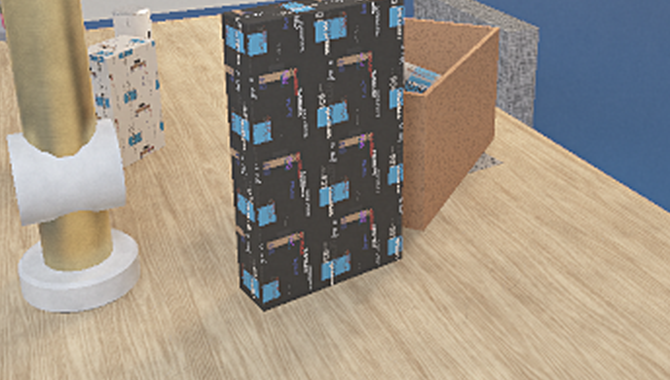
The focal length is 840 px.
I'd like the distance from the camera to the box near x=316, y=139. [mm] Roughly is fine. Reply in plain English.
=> I'd estimate 817 millimeters.
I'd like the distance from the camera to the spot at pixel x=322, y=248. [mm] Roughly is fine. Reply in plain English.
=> I'd estimate 874 millimeters.
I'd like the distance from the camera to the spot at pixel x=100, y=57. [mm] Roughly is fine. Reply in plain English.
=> I'd estimate 1101 millimeters.
